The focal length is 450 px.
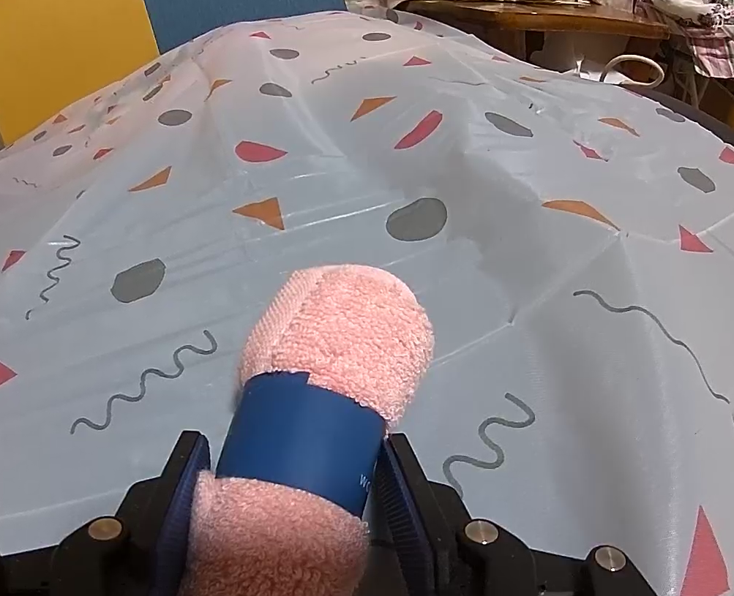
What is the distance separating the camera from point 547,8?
70.8 centimetres

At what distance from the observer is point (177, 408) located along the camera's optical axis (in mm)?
146

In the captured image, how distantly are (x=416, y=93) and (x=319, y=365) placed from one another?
0.261 m

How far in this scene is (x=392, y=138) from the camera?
10.47 inches

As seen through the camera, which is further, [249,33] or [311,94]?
[249,33]

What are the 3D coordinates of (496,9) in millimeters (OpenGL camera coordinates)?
(253, 516, -666)

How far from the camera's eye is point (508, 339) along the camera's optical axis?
0.500ft

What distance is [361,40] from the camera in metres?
0.428

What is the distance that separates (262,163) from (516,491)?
0.765ft

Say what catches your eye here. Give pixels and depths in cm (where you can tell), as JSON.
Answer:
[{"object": "blue paper band", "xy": [298, 439]}, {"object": "rolled pink towel", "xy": [327, 344], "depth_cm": 11.4}, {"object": "tablecloth", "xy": [517, 227], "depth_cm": 18.7}]

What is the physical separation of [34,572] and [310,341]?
0.085 m

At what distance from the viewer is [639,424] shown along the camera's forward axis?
0.118m

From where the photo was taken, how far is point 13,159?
469mm

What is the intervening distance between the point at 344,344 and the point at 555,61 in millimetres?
941

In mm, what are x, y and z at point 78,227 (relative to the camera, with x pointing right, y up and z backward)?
(-185, 49, -248)

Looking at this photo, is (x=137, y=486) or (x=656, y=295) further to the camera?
(x=656, y=295)

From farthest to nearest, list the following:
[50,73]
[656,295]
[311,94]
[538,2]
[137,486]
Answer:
[538,2], [50,73], [311,94], [656,295], [137,486]

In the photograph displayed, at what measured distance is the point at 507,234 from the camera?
0.186 meters
